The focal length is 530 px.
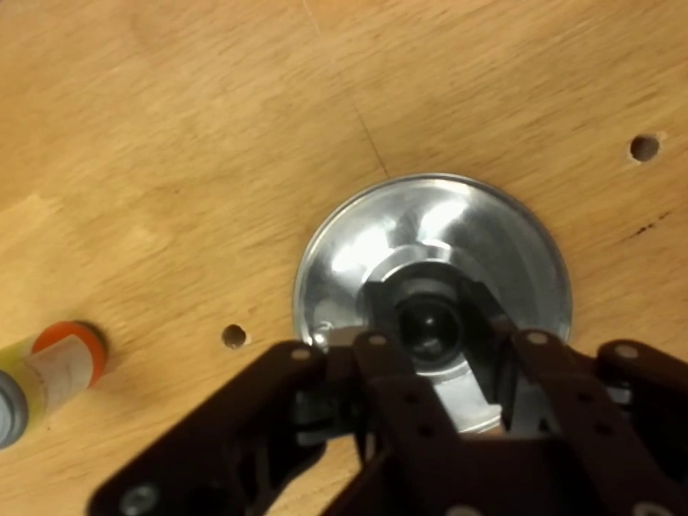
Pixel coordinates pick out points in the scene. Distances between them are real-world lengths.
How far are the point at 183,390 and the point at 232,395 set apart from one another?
11.2cm

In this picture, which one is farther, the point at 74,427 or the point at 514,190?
the point at 74,427

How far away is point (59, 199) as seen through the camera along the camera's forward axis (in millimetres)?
200

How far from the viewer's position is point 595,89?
171 millimetres

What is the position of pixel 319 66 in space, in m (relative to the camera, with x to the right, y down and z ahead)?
(-0.009, -0.066, 0.180)

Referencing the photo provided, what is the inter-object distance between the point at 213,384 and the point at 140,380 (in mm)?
30

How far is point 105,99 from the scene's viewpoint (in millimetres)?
192

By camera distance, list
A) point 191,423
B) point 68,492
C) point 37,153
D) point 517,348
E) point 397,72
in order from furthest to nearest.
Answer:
point 68,492 > point 37,153 > point 397,72 > point 517,348 > point 191,423

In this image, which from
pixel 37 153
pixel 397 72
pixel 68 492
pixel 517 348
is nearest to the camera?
pixel 517 348

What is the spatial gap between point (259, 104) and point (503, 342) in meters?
0.12

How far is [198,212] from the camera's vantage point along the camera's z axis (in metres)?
0.19

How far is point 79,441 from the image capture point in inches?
8.44

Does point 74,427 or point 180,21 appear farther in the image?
point 74,427

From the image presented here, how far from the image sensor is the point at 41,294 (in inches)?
8.13

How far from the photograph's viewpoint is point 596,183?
0.574 feet

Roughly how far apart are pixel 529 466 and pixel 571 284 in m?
0.11

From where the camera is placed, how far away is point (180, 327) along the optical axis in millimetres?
201

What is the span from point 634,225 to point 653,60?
0.05 meters

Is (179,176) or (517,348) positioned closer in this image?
(517,348)

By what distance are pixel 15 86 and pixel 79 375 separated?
0.11 meters

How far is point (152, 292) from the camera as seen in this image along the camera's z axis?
0.20m

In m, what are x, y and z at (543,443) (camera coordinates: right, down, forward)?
(0.036, 0.033, 0.095)

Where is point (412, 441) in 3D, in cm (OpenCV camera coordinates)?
(1.1, 3.0, 8.5)
